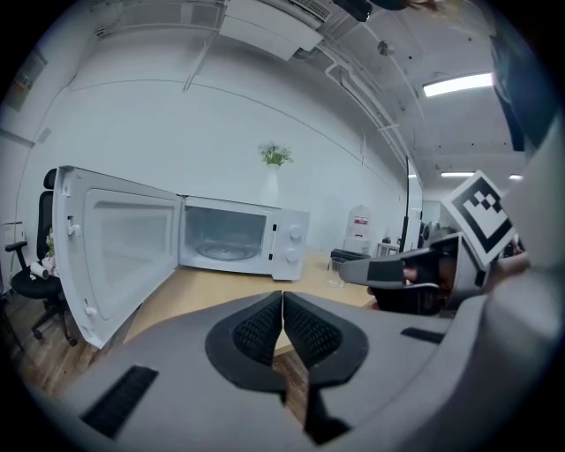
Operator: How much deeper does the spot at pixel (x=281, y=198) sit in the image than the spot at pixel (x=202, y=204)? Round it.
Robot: 0.95 m
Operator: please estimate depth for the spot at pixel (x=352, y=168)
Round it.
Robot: 1.92 m
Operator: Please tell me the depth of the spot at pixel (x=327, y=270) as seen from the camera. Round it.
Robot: 0.63 m
